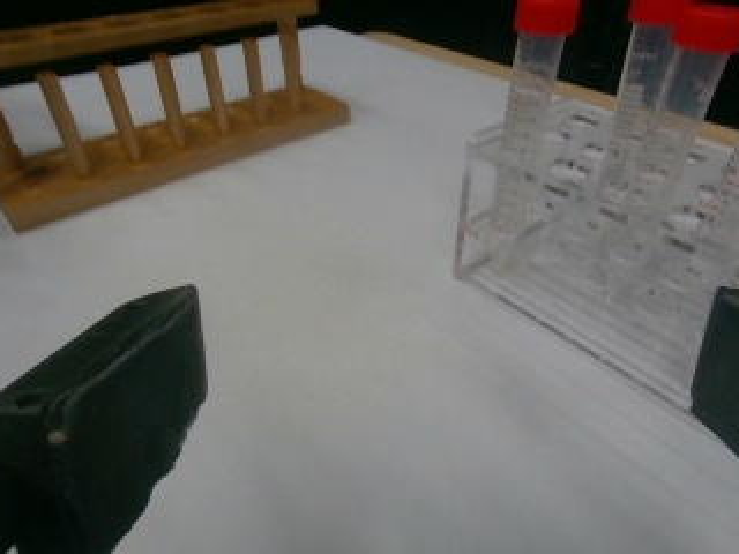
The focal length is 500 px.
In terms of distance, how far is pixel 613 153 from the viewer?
0.203 metres

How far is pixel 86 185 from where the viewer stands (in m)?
0.300

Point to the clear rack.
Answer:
[601,301]

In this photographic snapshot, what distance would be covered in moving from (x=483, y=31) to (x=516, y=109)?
1.448 m

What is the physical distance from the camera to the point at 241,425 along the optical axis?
18.6cm

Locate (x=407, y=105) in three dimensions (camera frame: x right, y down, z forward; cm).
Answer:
(3.4, -15.1, 43.8)

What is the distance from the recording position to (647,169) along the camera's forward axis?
0.185 meters

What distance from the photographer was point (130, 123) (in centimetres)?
30.7

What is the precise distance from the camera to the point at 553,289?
0.232 metres

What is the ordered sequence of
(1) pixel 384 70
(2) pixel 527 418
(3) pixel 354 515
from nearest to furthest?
(3) pixel 354 515
(2) pixel 527 418
(1) pixel 384 70

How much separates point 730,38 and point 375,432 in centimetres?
17.5

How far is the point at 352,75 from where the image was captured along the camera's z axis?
50.3cm

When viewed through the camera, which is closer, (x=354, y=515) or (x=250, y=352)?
(x=354, y=515)

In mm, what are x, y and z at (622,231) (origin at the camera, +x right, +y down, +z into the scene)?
(90, -16, 173)

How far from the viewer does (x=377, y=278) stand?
0.252 meters

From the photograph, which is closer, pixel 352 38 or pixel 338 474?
pixel 338 474

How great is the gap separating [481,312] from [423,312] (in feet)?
0.088

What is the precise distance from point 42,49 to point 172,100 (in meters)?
0.067
